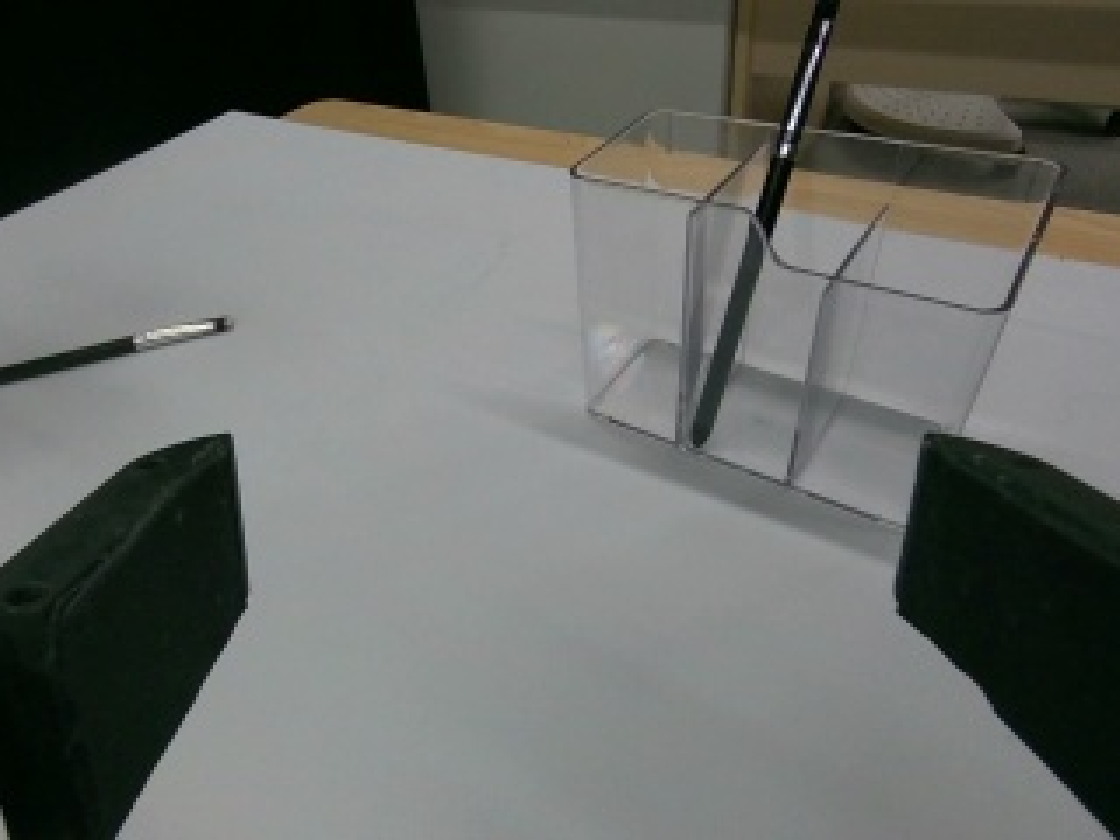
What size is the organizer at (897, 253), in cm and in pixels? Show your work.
Real size ≈ 12.3 cm
Edges: (575, 208), (992, 350)
Size in the image = √((992 − 575)² + (350 − 208)²) = 441 px
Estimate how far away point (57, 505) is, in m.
0.30
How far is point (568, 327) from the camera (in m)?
0.35
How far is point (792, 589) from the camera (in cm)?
23.3
